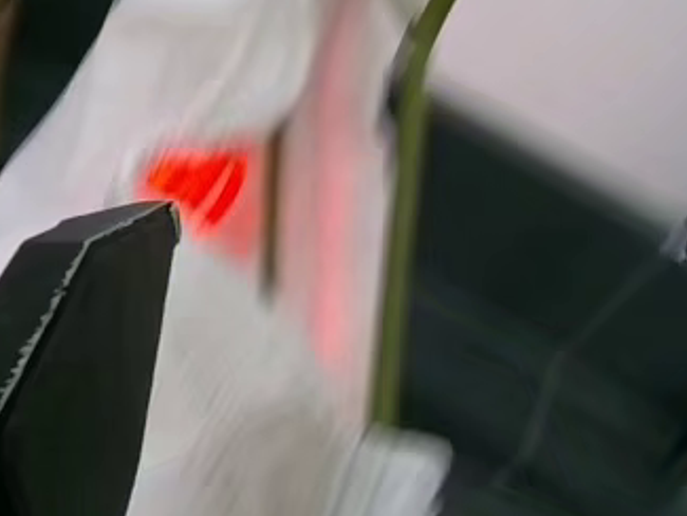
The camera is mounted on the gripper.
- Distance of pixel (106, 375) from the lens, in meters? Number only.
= 0.079
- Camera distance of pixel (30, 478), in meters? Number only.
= 0.064
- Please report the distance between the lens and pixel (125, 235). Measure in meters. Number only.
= 0.088
